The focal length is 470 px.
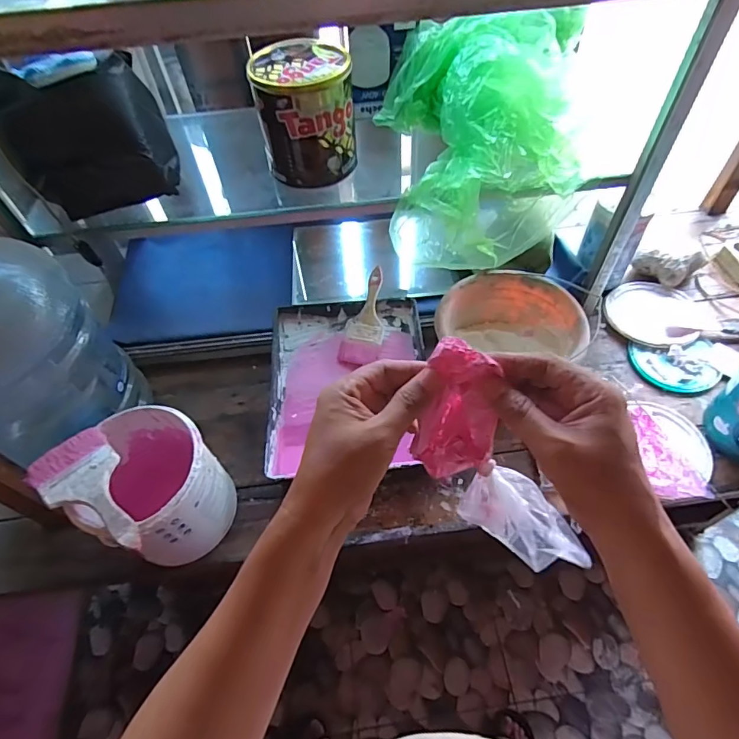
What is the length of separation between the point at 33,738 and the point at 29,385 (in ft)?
3.63

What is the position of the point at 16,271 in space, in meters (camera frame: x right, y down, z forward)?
(-0.453, -0.127, 0.611)

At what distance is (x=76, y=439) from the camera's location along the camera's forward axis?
0.65 metres

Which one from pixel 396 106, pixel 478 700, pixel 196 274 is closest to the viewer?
pixel 396 106

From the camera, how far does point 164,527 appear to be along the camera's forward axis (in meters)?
0.62

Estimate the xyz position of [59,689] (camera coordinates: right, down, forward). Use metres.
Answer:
(-0.823, 0.850, 1.261)

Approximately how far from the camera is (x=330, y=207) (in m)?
0.75

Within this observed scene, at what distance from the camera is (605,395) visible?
303 millimetres

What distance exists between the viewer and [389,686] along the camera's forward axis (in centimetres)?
125.8

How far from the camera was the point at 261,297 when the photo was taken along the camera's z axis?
42.95 inches

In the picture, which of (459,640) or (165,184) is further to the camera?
(459,640)

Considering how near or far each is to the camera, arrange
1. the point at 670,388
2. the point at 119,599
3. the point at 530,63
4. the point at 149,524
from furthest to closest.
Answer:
the point at 119,599, the point at 670,388, the point at 530,63, the point at 149,524

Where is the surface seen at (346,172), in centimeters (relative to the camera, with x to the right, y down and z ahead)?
(-3.7, -32.2, 77.5)

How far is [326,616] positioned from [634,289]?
1.16 m

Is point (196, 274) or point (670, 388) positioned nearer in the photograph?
point (670, 388)

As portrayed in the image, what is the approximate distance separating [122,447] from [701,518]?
5.029ft

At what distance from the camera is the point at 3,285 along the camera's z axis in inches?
23.28

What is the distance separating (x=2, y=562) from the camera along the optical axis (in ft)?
2.57

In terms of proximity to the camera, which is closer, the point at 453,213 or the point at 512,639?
the point at 453,213

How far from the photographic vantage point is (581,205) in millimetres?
1256

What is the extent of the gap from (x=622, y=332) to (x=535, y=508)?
0.71m

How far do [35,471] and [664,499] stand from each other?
3.008 feet

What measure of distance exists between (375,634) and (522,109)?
1311 millimetres
